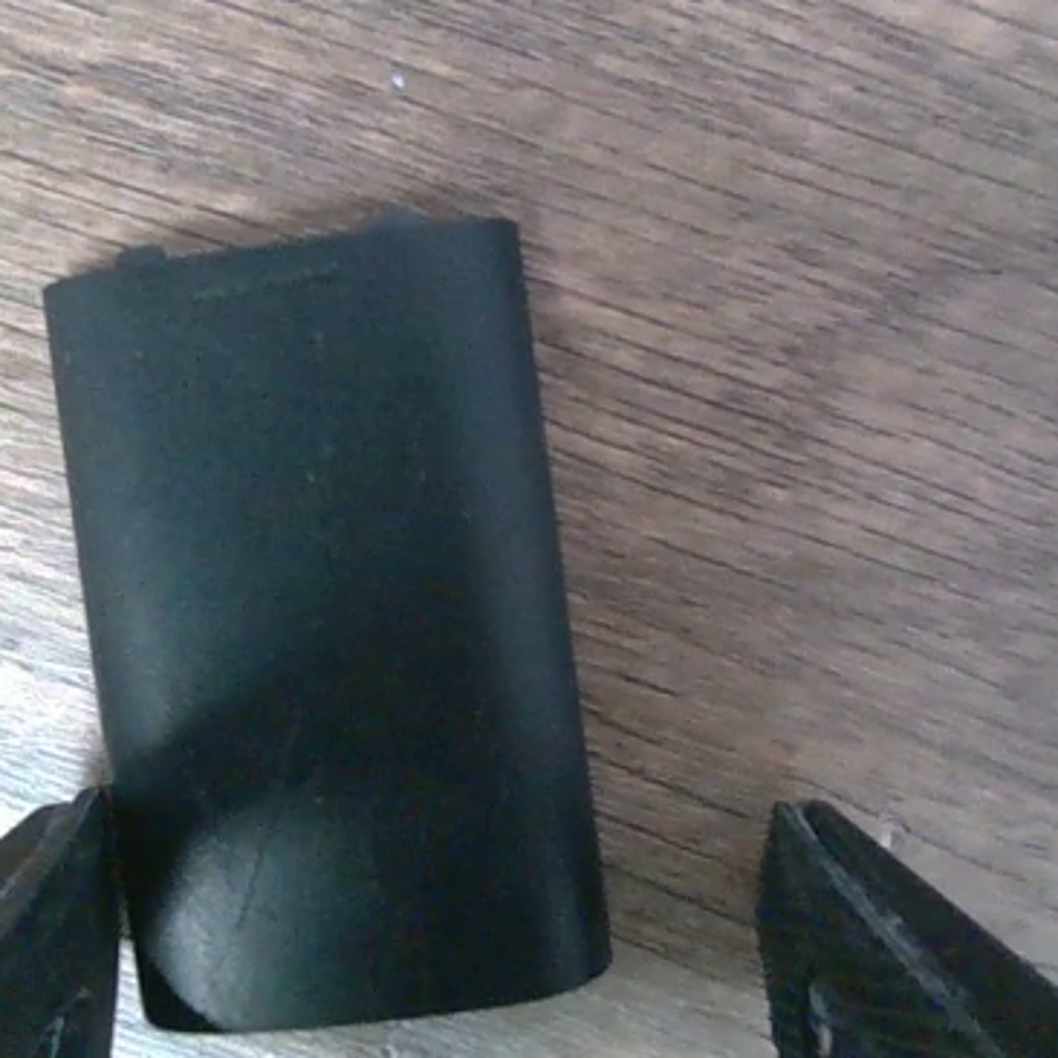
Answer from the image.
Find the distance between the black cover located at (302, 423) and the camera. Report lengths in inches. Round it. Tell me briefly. The distance from the camera to the black cover located at (302, 423) is 3 in.
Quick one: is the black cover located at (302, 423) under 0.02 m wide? no
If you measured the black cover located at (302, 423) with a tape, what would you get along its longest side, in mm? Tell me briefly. Taking its longest dimension, the black cover located at (302, 423) measures about 60 mm.
